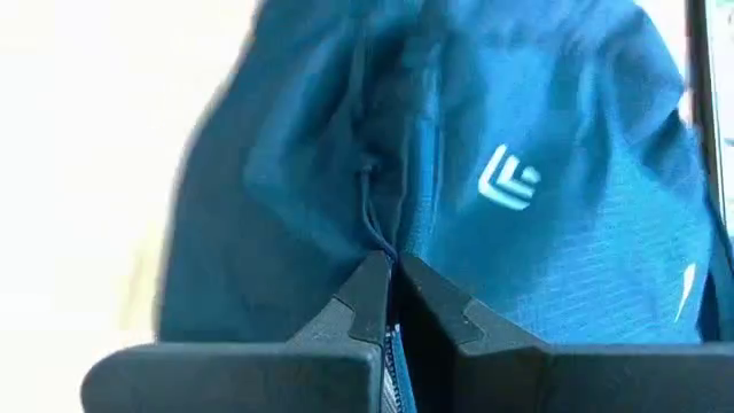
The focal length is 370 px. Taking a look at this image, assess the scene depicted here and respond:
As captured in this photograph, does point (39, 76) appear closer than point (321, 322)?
No

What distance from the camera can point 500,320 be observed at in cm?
6.6

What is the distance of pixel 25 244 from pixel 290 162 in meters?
0.114

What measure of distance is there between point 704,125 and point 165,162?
586mm

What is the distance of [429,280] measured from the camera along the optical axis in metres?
0.084

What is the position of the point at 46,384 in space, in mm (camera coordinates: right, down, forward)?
(-131, 73, 151)

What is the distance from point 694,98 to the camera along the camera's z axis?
461 millimetres

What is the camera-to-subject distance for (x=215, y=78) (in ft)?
0.640

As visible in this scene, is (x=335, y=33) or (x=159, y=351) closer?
(x=159, y=351)

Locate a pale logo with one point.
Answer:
[508,179]

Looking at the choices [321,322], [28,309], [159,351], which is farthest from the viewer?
[28,309]

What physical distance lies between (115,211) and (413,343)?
0.154m

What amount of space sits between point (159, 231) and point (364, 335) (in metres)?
0.152

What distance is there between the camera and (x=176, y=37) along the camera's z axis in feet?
0.616

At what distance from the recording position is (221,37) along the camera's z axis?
0.652ft

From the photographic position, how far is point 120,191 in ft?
0.559

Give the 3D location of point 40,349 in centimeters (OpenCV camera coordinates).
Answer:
(-13.3, 5.8, 15.2)

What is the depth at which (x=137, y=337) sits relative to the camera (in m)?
0.168
